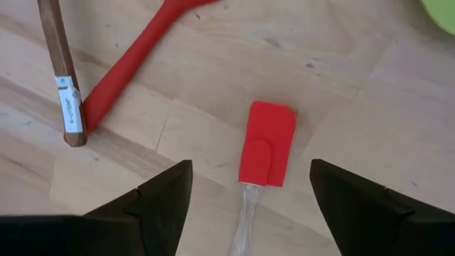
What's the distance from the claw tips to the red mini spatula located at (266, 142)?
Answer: Around 5.2cm
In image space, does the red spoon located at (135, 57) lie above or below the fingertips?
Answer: Above
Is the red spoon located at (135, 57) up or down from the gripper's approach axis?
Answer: Up
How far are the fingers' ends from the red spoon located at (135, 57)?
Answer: Around 11.1cm
